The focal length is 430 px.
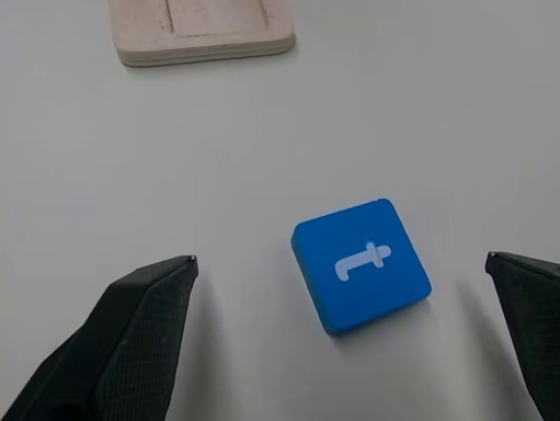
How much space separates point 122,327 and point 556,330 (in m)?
0.074

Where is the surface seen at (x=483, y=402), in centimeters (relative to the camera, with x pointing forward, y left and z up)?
(11.8, -5.8, -5.5)

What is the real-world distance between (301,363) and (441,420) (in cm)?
4.2

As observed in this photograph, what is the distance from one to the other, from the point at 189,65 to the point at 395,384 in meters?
0.122

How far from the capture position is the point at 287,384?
0.113 metres

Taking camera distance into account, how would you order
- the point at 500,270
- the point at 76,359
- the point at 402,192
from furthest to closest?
the point at 402,192 → the point at 500,270 → the point at 76,359

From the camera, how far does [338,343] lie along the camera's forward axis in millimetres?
119

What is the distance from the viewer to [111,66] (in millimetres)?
149

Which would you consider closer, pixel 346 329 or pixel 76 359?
pixel 76 359

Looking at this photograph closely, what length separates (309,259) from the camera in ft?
0.377

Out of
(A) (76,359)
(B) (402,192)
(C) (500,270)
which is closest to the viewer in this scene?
(A) (76,359)

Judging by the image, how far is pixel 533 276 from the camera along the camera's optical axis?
0.083 meters

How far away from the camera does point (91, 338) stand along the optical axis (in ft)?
0.212

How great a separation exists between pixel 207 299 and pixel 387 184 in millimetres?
69

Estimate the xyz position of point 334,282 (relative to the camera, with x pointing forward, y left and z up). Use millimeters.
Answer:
(113, -15, -19)

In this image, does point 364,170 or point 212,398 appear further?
point 364,170

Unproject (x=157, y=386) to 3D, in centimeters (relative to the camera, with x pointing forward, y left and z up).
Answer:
(7.7, 2.2, -3.1)

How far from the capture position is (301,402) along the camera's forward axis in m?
0.112

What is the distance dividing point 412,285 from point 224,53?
0.330 feet

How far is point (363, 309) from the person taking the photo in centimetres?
11.1

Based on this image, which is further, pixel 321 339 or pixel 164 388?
pixel 321 339

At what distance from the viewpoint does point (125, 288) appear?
75mm

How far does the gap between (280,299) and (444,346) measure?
0.050 meters
